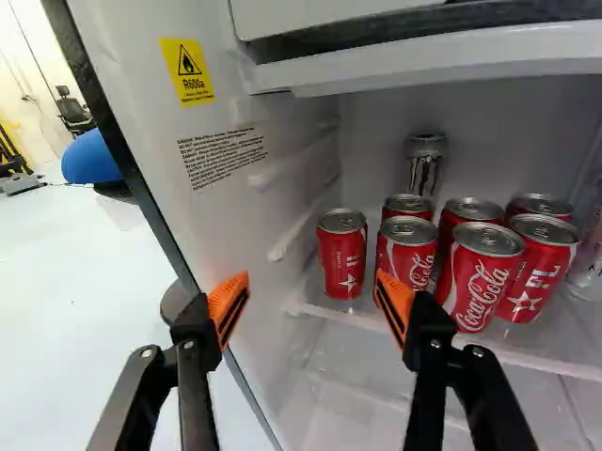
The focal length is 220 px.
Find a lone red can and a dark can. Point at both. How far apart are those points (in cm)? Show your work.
Lone red can: at (343, 255), depth ≈ 23.7 cm
Dark can: at (425, 168), depth ≈ 32.9 cm
Gap in the image plane ≈ 17.9 cm
Depth gap = 32.9 − 23.7 = 9.2 cm
Straight-line distance = √(gap in the image plane² + depth gap²) = √(17.9² + 9.2²) = 20.1 cm
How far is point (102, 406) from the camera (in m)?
0.531
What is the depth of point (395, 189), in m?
0.417
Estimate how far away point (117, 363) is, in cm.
62.8
